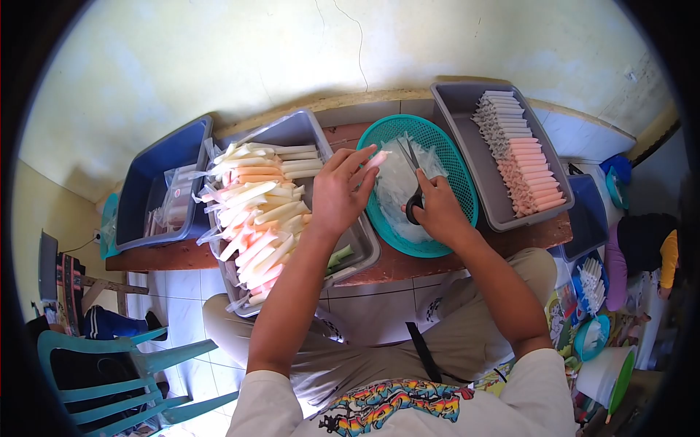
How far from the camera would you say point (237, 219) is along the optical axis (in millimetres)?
385

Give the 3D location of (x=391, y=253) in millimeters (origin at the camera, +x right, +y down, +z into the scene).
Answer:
(84, 59, 486)

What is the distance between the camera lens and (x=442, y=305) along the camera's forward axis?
1.910ft

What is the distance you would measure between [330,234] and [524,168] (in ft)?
1.55

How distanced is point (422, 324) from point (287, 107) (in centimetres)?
78.1

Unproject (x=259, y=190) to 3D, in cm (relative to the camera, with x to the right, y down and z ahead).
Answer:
(-18.0, -7.0, 39.8)

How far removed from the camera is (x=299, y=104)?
21.66 inches

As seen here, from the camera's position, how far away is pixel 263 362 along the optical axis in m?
0.28

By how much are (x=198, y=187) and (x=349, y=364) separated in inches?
20.84

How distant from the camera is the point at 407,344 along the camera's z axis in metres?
0.47

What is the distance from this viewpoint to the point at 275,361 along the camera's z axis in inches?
11.03

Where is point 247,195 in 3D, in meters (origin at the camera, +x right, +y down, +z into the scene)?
(-0.204, -0.061, 0.394)

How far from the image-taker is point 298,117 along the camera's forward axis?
46.2cm

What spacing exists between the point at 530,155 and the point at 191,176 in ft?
2.67

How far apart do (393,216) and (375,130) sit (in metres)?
0.20

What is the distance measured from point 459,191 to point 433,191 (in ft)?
0.41

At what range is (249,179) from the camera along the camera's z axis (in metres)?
0.44

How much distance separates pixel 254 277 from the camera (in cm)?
37.4
